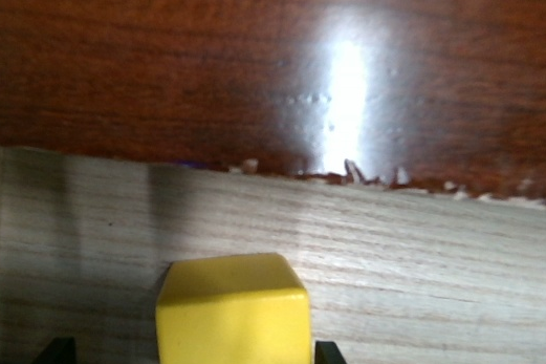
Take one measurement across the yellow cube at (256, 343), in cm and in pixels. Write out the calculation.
Actual size ≈ 4.9 cm
Opposite edges: (160, 352), (310, 339)
Size in the image = √((310 − 160)² + (352 − 339)²) = 151 px
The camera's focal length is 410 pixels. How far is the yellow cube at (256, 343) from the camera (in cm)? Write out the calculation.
Depth = focal length × actual size ÷ size in the image = 410 × 4.9 ÷ 151 = 13.3 cm
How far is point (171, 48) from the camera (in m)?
0.082
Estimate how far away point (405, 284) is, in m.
0.182
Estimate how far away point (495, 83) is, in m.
0.084
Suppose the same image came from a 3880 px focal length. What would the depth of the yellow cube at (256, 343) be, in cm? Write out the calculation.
Depth = focal length × actual size ÷ size in the image = 3880 × 4.9 ÷ 151 = 125.9 cm
